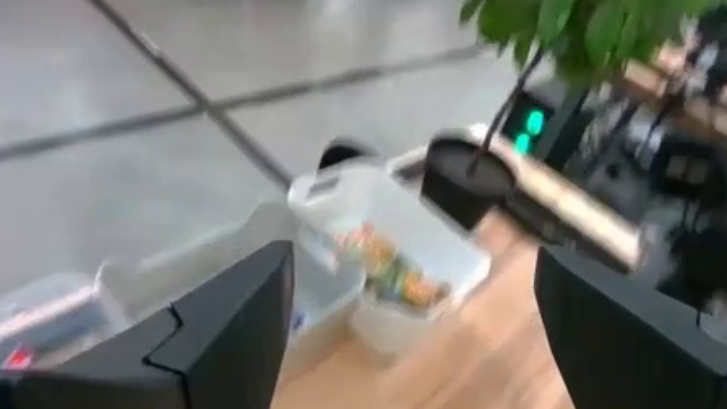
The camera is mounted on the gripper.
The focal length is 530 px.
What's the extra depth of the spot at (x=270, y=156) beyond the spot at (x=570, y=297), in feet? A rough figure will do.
7 feet

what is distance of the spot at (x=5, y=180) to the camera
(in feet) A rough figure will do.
5 feet

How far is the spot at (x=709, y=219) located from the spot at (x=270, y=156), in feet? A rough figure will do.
6 feet

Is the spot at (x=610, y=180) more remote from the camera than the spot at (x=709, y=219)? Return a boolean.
True

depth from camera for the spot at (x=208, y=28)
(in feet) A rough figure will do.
9 feet

